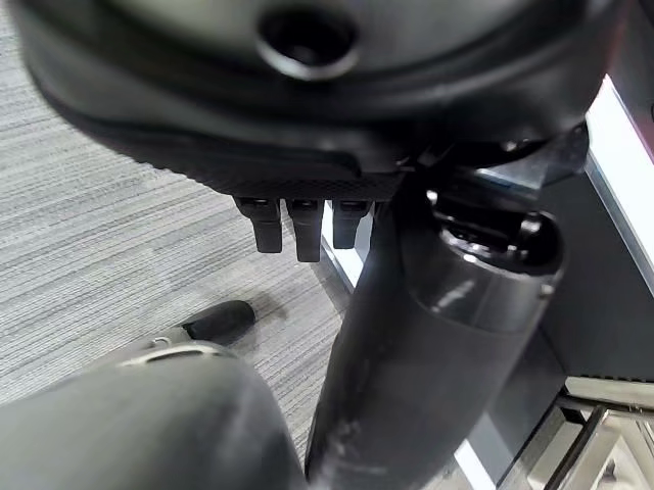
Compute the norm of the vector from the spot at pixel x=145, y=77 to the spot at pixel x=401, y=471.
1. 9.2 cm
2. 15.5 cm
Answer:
1
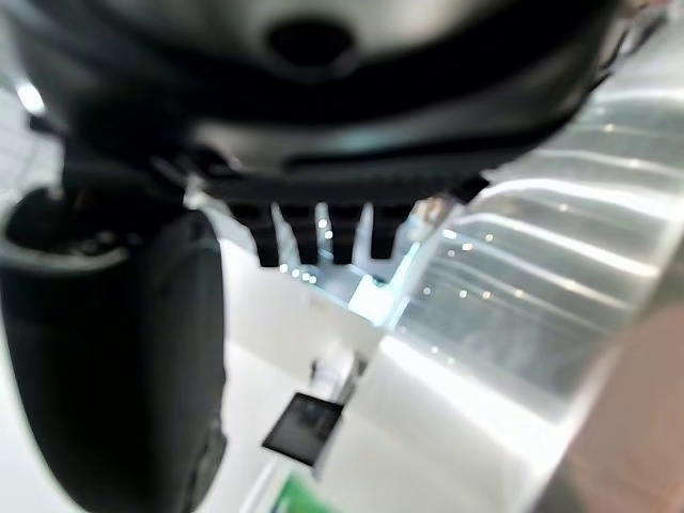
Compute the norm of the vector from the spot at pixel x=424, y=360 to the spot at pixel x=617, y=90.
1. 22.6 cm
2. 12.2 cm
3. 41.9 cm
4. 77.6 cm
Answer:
1
